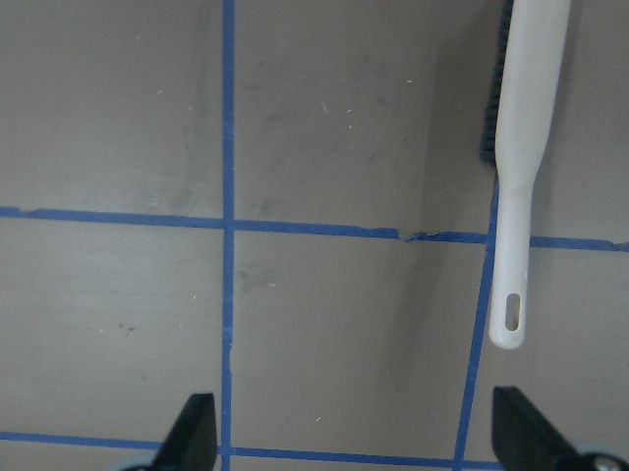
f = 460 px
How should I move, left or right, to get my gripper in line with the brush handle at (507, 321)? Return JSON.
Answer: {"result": "right"}
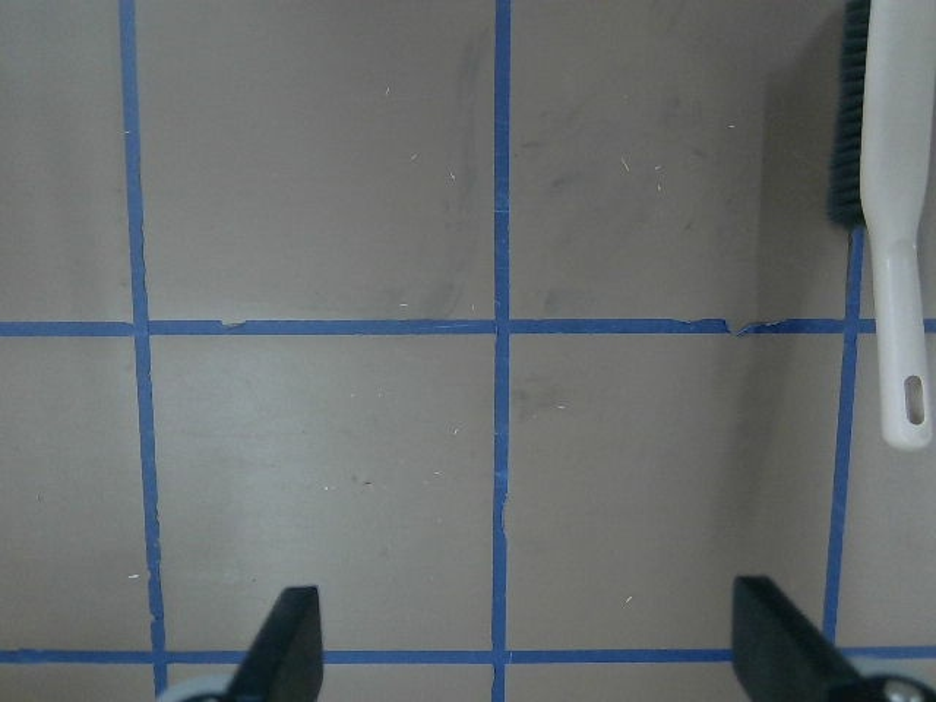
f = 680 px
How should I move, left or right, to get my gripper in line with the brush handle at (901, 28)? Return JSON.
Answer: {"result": "right"}
